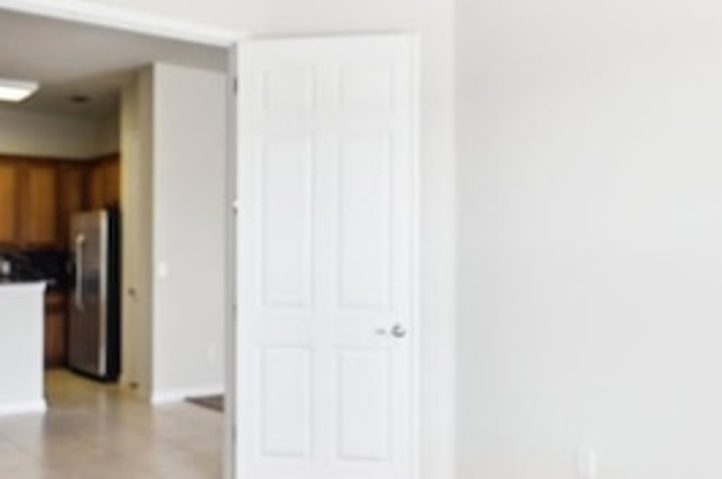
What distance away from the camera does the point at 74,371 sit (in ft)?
25.8

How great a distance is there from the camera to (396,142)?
3.93 meters

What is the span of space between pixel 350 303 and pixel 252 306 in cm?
51

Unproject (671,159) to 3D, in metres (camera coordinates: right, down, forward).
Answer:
(1.17, -0.30, 3.25)

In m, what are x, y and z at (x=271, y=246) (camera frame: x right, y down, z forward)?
(-0.48, 0.04, 3.95)

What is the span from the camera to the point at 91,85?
7.07 m

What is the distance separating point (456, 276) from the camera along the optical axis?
3.98 metres

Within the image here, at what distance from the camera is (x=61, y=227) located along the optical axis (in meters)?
8.39

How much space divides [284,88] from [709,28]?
1860 millimetres

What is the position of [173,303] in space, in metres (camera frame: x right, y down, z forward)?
(-1.67, 0.57, 6.53)

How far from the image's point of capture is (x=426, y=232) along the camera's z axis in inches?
157

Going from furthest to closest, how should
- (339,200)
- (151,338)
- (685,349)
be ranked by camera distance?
1. (151,338)
2. (339,200)
3. (685,349)

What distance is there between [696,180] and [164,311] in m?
4.52

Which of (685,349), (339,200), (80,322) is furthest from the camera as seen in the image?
(80,322)

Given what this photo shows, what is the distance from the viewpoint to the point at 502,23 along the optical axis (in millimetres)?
3841

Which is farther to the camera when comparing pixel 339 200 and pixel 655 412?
pixel 339 200

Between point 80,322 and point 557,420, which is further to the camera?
point 80,322

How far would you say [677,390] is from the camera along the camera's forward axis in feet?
10.5

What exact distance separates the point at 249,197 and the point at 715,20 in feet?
6.95

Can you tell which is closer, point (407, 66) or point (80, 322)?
point (407, 66)

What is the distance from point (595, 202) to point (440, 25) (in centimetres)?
124

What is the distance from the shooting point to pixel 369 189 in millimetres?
3920

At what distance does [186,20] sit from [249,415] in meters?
2.04
